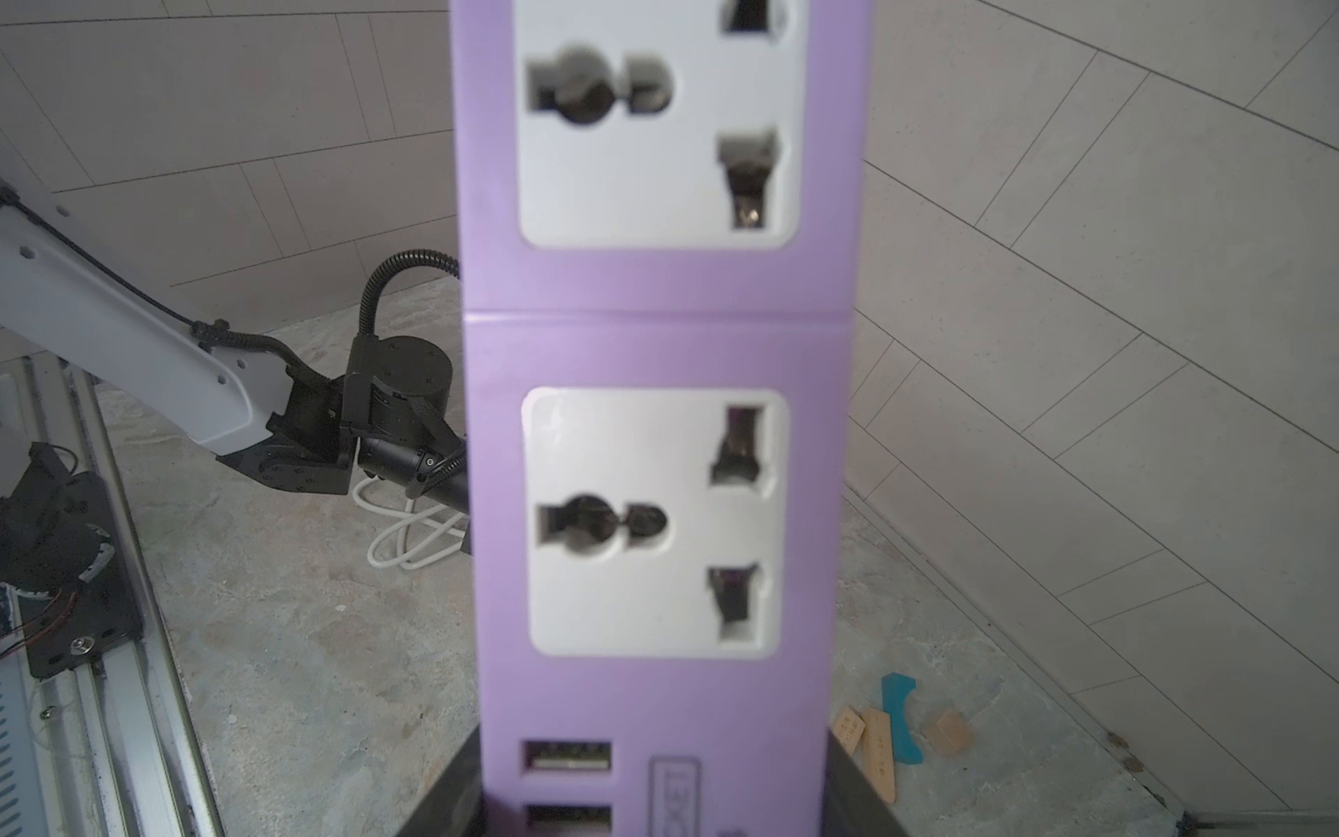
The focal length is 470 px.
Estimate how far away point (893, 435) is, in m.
0.600
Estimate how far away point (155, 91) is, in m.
0.520
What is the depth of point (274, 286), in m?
0.710
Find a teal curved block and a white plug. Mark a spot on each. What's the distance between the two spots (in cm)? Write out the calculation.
Teal curved block: pixel (899, 684), depth ≈ 50.6 cm
White plug: pixel (653, 469), depth ≈ 6.4 cm
Difference in the image plane ≈ 36.0 cm
Depth difference = 50.6 - 6.4 = 44.2 cm
Total distance = √(difference in the image plane² + depth difference²) = √(36.0² + 44.2²) = 57.0 cm
